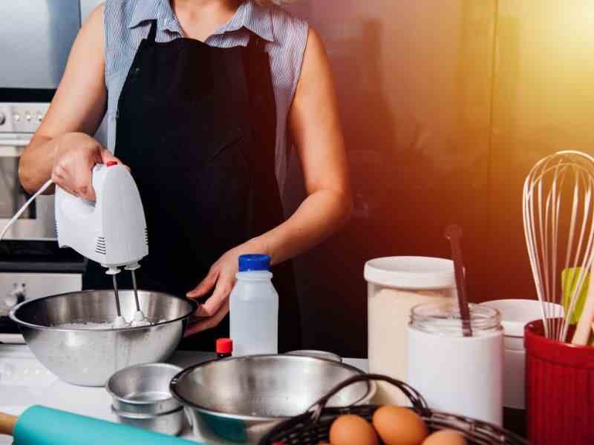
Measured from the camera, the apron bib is 6.4 ft away.
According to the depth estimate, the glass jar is 3.8 ft from the camera.
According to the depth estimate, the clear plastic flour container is 4.2 ft from the camera.
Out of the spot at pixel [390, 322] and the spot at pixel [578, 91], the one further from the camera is the spot at pixel [578, 91].
